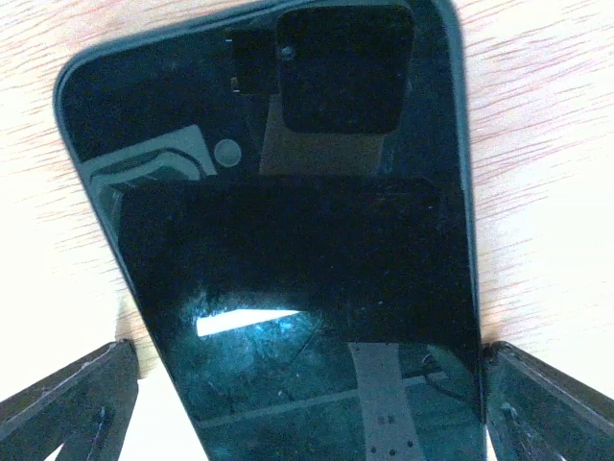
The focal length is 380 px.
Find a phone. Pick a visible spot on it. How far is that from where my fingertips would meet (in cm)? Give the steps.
Where the fingertips would meet: pixel (306, 361), depth ≈ 9.5 cm
Phone: pixel (270, 151), depth ≈ 7.4 cm
Forward = object depth - fingertip depth = 7.4 - 9.5 = -2.1 cm
Right of the fingertips ≈ -0.7 cm
Down from the fingertips ≈ -4.9 cm
Straight-line distance = √(forward² + right² + down²) = √((-2.1)² + (-0.7)² + (-4.9)²) = 5.4 cm
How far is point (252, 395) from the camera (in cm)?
9.2
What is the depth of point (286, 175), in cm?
7.5
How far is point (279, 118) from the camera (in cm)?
7.2
